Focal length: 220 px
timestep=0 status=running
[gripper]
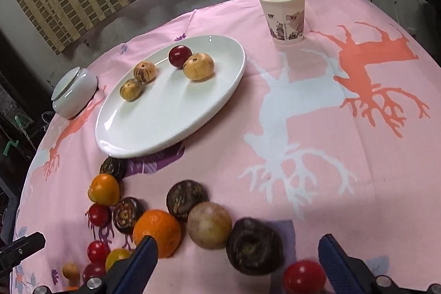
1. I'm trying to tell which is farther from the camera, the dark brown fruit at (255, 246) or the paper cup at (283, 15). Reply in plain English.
The paper cup is the more distant one.
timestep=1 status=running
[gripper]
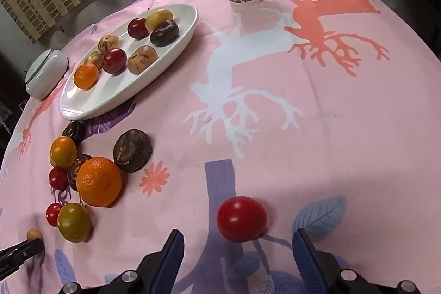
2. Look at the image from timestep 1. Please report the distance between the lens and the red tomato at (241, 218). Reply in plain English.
Looks like 134 mm.
